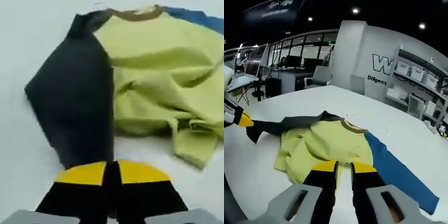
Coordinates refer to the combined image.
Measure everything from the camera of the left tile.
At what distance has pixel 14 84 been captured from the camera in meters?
0.280

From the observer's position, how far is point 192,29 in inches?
14.51

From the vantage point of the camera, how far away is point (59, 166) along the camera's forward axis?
21.0 cm

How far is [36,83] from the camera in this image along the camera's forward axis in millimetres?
268

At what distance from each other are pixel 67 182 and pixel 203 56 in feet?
0.841

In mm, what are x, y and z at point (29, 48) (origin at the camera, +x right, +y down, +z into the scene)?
(-144, -105, 334)

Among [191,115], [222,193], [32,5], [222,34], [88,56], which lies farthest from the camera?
[32,5]

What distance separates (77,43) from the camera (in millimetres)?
319

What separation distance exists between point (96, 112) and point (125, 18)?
23.2 centimetres

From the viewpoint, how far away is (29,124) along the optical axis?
0.788 ft

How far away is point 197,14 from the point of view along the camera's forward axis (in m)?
0.410

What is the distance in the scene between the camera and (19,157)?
0.696 ft

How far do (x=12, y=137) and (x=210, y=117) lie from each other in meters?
0.224

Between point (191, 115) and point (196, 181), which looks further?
point (191, 115)

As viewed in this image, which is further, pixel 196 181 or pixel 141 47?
pixel 141 47

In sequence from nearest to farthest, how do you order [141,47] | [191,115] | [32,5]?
[191,115], [141,47], [32,5]

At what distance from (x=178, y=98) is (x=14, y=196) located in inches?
8.06

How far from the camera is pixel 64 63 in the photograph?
28.9 cm

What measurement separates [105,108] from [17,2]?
1.408 feet

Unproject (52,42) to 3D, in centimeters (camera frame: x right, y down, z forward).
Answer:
(-10.5, -11.9, 34.4)

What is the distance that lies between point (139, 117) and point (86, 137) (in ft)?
0.217

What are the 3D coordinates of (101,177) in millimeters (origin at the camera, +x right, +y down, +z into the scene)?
(-5, 30, 92)

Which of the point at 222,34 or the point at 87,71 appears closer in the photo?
the point at 87,71
